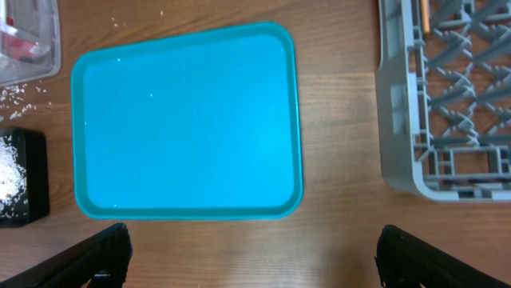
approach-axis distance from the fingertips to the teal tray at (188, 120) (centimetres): 34.2
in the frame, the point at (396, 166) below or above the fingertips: above
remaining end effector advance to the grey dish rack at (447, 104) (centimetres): 27.1
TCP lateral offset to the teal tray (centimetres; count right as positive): -11.3
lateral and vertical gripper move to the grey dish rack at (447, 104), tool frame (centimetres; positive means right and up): [26.4, -2.7]
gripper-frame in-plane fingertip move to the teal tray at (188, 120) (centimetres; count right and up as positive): [-11.3, -7.6]
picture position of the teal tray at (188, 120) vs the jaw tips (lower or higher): higher
